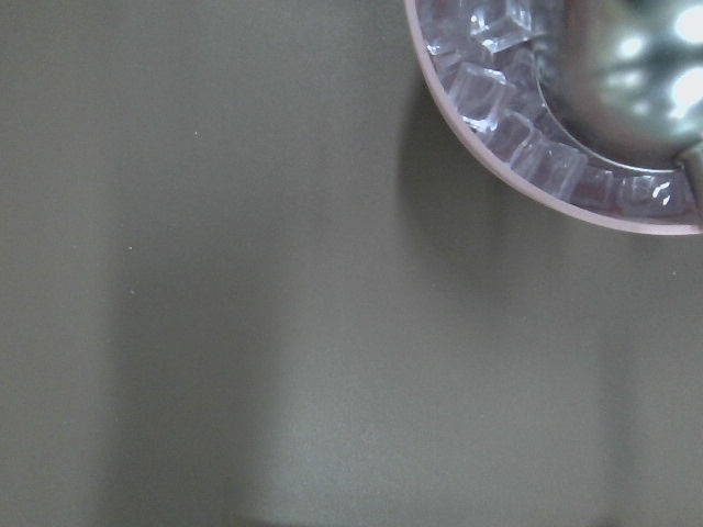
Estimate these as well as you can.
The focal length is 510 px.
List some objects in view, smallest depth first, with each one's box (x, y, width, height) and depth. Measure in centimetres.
- metal ladle: [533, 0, 170, 209], 18.8 cm
- pink bowl: [405, 0, 298, 235], 19.5 cm
- clear ice cube: [617, 172, 70, 45], 19.9 cm
- clear ice cube: [571, 165, 45, 45], 20.4 cm
- clear ice cube: [514, 139, 74, 61], 20.9 cm
- clear ice cube: [482, 111, 58, 54], 21.7 cm
- clear ice cube: [502, 46, 36, 45], 22.0 cm
- clear ice cube: [448, 63, 68, 70], 22.1 cm
- clear ice cube: [420, 0, 50, 55], 22.3 cm
- clear ice cube: [469, 0, 63, 53], 22.5 cm

